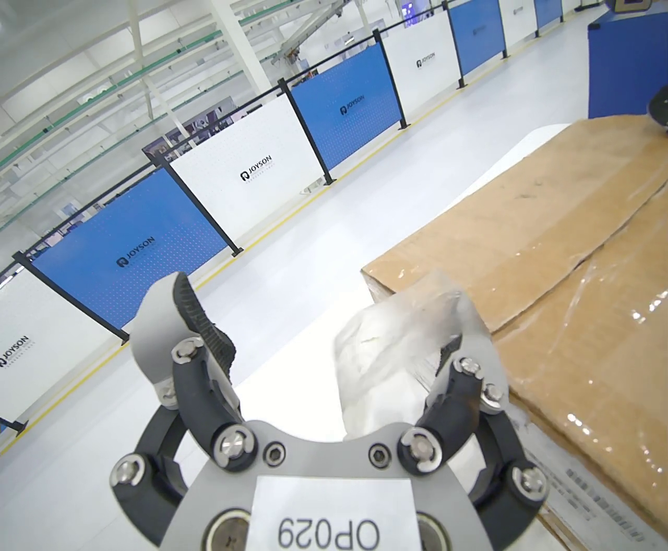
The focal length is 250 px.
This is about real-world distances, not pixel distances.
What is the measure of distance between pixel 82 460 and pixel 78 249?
1.64 metres

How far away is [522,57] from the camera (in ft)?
12.26

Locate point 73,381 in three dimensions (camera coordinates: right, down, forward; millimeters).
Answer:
(-2371, 948, 2193)

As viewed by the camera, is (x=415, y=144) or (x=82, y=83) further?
(x=82, y=83)

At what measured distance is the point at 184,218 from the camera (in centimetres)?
238.5

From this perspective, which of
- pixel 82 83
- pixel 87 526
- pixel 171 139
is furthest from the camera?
pixel 171 139

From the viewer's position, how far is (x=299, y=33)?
8.24 m

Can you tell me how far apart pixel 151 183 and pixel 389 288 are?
2676mm

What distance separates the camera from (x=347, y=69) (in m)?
2.71

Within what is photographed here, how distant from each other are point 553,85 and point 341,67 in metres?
2.33

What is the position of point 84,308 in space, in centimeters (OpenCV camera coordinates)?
(-216.4, 24.0, 214.0)

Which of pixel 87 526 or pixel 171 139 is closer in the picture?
pixel 87 526

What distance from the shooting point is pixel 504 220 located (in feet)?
0.62

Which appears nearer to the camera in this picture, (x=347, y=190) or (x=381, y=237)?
(x=381, y=237)

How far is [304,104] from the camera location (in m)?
2.61

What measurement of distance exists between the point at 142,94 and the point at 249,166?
7.40 metres

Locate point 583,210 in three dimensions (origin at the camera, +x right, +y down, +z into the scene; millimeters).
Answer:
(186, -51, 166)

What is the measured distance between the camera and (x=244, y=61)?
237.4 cm

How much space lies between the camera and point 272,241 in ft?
8.30

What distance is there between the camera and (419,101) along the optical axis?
11.043 feet

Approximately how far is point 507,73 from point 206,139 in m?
4.33

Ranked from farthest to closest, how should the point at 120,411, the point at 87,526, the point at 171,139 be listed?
1. the point at 171,139
2. the point at 120,411
3. the point at 87,526

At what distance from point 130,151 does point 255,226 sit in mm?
8528
